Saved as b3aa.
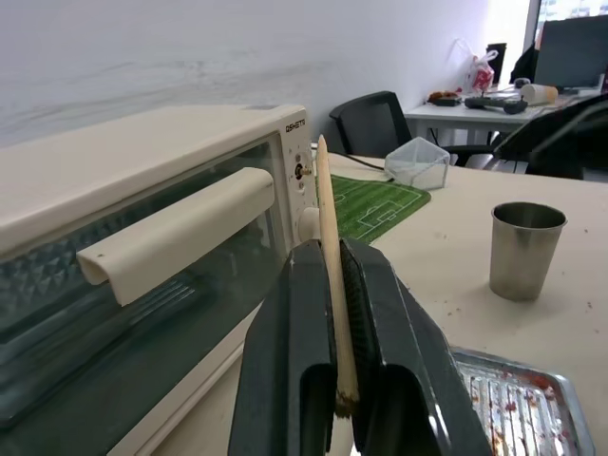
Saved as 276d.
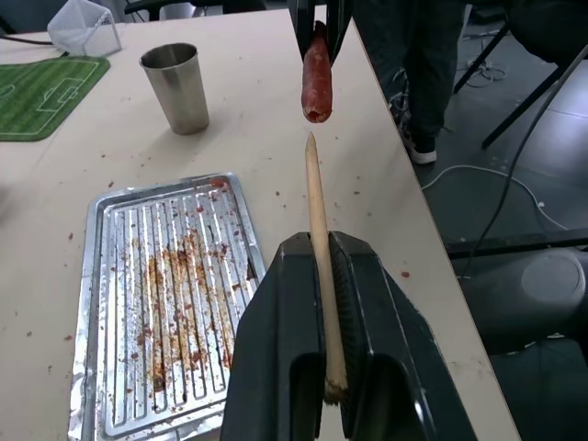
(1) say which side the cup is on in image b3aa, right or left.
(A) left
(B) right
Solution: (B)
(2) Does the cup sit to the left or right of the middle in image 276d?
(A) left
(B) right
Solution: (A)
